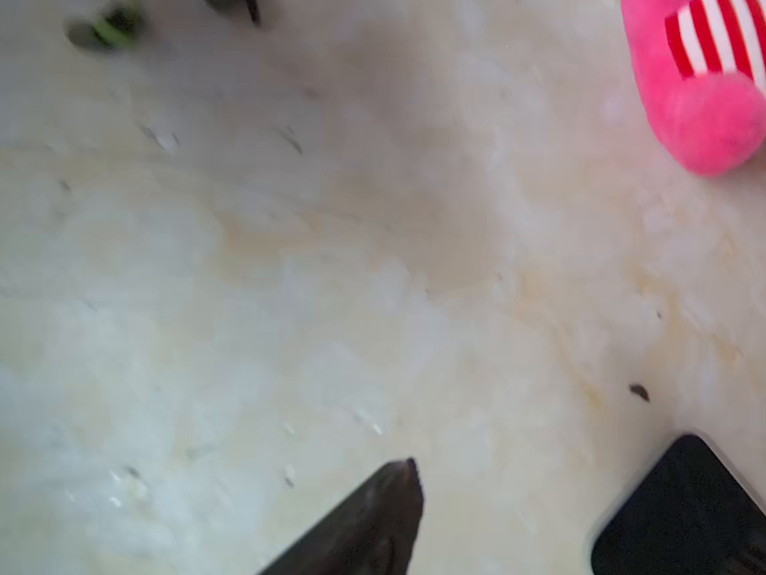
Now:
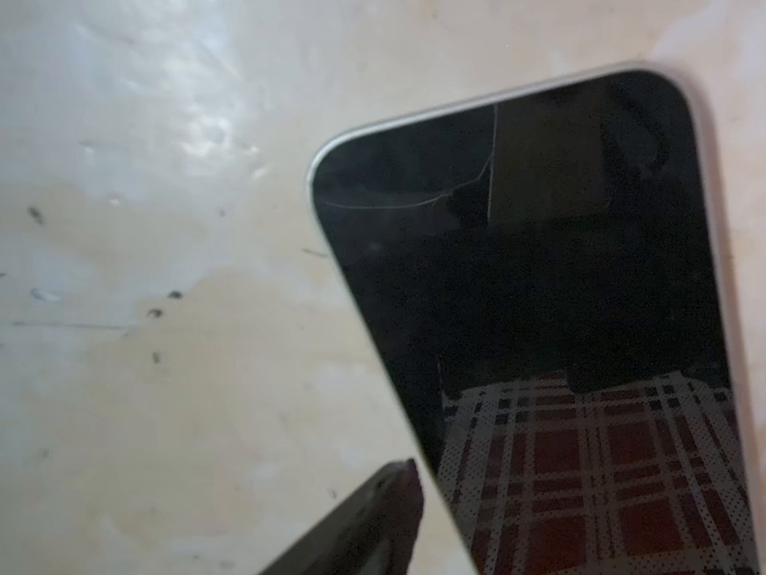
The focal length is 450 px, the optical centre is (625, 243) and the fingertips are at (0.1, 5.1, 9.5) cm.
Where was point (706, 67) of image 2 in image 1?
[694, 420]
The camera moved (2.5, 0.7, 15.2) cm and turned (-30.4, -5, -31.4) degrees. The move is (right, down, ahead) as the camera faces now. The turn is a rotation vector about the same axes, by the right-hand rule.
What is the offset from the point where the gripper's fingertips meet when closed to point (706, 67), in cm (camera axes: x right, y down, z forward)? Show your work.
Match in image 1: (694, 420)
Lens distortion: small, but non-square pixels can throw off triangulation
Depth by eye ≈ 9.5 cm
Right of the camera ≈ 1.7 cm
Down from the camera ≈ -3.5 cm
Offset = (right, down, depth) - fingertips = (1.7, -3.5, 9.5) - (0.1, 5.1, 9.5) = (1.6, -8.6, 0.0) cm
Between the fingers? no
